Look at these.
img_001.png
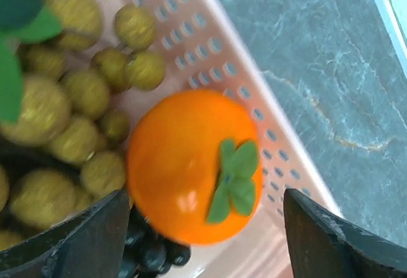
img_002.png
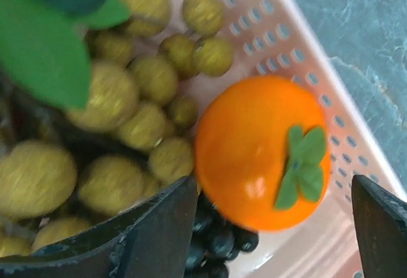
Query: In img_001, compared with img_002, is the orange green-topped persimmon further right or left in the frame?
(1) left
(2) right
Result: (1) left
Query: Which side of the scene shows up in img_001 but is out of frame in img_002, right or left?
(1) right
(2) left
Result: (1) right
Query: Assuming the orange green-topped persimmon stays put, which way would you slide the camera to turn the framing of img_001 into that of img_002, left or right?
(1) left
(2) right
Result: (1) left
